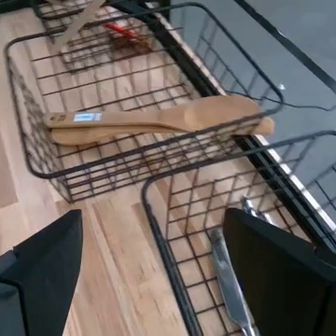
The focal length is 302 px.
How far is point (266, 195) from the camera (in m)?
0.399
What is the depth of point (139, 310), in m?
0.328
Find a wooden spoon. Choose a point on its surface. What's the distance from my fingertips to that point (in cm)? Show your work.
Where the fingertips would meet: at (158, 218), depth: about 10.9 cm
Wooden spoon: at (151, 121), depth: about 39.5 cm
Ahead = object depth - fingertip depth = 39.5 - 10.9 = 28.6 cm
Right of the fingertips: about 1.8 cm
Down from the fingertips: about -7.8 cm
Straight-line distance = sqrt(ahead^2 + right^2 + down^2) = sqrt(28.6^2 + 1.8^2 + (-7.8)^2) = 29.7 cm
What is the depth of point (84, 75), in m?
0.527
